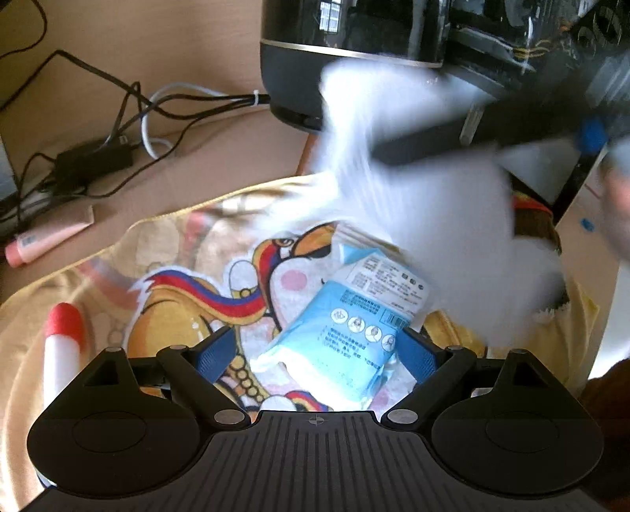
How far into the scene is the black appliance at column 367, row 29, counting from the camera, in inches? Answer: 7.6 in
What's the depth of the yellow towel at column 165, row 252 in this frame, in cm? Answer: 23.6 cm
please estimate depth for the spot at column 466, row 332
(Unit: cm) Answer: 20.4 cm
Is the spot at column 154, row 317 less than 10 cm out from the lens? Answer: nope
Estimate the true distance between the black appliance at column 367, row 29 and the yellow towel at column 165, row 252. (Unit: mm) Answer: 264 mm
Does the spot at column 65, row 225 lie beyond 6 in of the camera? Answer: yep
